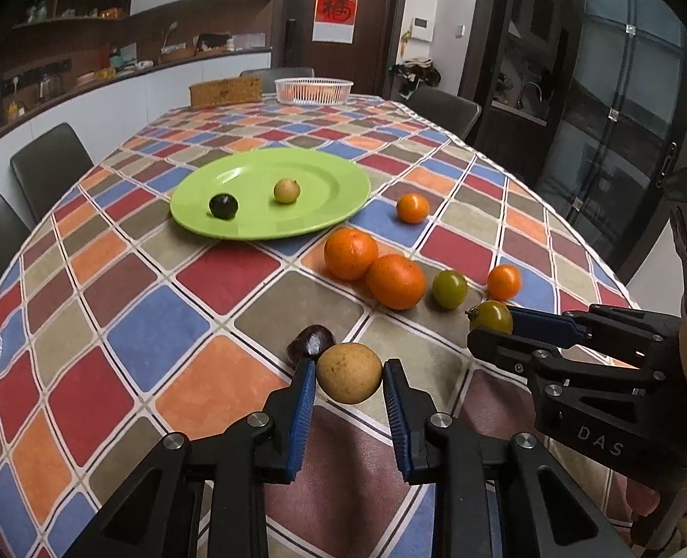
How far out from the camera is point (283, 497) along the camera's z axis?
10.7 cm

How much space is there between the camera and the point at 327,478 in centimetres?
11.7

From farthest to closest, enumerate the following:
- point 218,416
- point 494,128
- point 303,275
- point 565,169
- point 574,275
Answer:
point 494,128 → point 565,169 → point 574,275 → point 303,275 → point 218,416

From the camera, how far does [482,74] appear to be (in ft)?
4.644

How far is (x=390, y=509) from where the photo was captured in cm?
10.6

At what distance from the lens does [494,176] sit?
1.497 ft

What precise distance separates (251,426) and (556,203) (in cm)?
159.3

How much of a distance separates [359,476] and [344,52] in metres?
2.624

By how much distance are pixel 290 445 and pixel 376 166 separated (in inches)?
15.78

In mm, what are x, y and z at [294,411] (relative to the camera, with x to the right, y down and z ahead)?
(-15, 41, 81)

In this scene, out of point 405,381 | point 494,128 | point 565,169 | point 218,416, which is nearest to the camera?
point 405,381

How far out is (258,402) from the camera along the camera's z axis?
0.143 metres

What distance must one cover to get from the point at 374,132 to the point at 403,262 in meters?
0.479

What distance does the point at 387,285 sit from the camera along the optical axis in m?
0.183

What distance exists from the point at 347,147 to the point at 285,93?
0.512m

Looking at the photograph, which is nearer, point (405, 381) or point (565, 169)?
point (405, 381)

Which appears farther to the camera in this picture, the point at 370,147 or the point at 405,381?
the point at 370,147

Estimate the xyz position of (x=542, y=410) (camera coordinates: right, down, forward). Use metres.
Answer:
(0.071, 0.046, 0.076)

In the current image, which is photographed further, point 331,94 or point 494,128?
point 494,128

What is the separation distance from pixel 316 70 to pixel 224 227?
2383 millimetres

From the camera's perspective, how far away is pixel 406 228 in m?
0.281

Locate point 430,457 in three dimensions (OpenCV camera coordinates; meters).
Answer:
(0.023, 0.047, 0.062)

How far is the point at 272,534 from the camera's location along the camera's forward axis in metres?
0.091
